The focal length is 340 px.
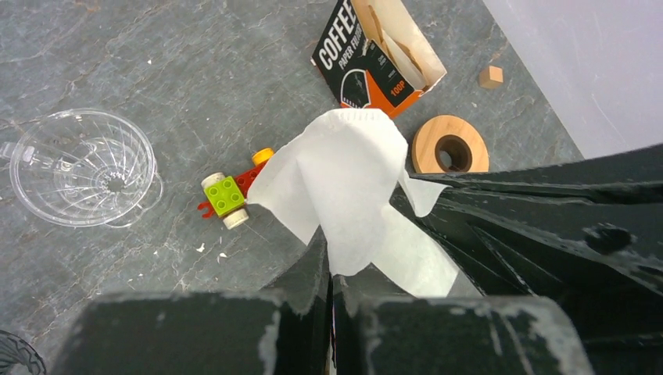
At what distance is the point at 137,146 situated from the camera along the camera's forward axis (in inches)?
12.81

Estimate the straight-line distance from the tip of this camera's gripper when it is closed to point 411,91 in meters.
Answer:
0.246

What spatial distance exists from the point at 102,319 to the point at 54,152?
375 millimetres

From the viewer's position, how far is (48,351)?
321mm

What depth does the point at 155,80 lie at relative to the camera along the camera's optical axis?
1.318 feet

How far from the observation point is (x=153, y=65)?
40.4cm

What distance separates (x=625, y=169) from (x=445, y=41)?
521 mm

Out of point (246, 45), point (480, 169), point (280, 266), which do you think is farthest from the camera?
point (480, 169)

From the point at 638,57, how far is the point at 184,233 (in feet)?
2.197

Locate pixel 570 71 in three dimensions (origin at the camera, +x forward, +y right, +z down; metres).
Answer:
(0.572, 0.399, -0.200)

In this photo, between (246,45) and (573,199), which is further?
(246,45)

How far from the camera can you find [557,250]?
9.2cm

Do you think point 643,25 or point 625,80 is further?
point 625,80

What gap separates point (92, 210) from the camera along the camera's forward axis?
0.321 meters

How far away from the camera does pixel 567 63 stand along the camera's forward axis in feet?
1.870

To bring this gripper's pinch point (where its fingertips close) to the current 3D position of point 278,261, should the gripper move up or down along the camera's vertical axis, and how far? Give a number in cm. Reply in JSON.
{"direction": "down", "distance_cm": 6.8}

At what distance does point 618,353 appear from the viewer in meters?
0.083

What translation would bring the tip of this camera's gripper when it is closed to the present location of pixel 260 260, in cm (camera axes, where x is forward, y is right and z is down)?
(24.6, -8.7, 6.6)

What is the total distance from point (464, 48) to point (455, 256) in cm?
52.1

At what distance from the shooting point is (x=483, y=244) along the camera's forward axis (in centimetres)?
11.7

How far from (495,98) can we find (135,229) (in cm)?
55.1

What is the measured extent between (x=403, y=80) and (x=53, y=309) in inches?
16.36

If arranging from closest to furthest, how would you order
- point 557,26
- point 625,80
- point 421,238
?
point 421,238 < point 625,80 < point 557,26

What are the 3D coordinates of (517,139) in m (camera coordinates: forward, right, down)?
(0.550, 0.297, -0.081)

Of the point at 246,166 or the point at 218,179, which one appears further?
the point at 246,166

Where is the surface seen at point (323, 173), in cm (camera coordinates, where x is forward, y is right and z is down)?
(11.5, -0.5, -0.5)

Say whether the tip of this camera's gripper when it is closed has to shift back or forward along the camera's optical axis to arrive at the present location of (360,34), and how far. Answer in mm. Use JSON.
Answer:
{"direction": "forward", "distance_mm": 207}
